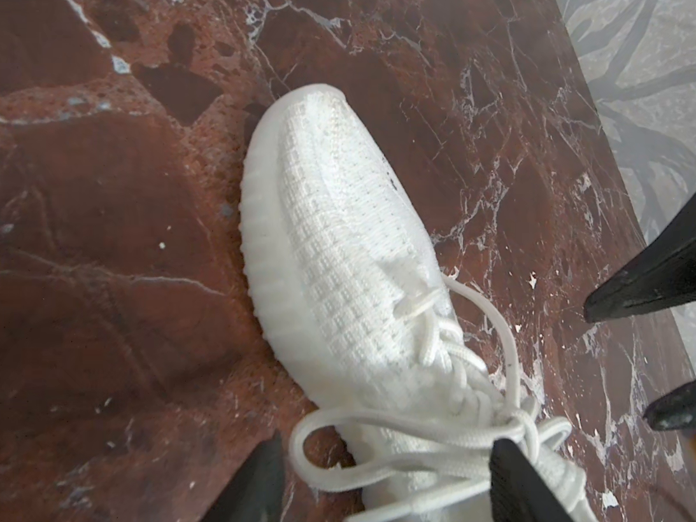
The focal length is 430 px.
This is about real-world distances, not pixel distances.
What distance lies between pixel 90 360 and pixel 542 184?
37.4cm

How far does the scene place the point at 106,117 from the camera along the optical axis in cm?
14.7

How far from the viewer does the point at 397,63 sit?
272mm

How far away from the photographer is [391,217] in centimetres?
18.5

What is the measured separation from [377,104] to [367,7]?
69 millimetres

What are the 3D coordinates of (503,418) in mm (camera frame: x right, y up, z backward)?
(52, -48, -143)

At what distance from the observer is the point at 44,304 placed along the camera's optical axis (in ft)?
0.415

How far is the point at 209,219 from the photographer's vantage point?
0.163m

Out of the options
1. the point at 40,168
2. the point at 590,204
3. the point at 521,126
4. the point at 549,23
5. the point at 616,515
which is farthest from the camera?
the point at 549,23

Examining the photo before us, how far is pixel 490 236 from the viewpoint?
298 millimetres

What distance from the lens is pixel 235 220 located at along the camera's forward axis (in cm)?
16.9

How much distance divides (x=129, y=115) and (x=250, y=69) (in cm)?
6.0

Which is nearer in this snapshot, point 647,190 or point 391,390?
point 391,390

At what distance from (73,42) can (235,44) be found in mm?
64

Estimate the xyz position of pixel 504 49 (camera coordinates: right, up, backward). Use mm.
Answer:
(160, 202, -409)

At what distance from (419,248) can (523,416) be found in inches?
2.95

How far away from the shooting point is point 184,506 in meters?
0.138

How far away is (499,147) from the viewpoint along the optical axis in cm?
34.5

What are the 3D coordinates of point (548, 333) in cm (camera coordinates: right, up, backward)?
(15.4, -5.1, -32.0)

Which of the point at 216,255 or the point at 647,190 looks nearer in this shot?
the point at 216,255

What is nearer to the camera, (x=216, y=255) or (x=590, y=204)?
(x=216, y=255)

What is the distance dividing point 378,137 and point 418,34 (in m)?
0.113

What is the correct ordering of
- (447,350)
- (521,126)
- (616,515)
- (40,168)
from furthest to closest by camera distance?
(521,126) > (616,515) > (447,350) > (40,168)
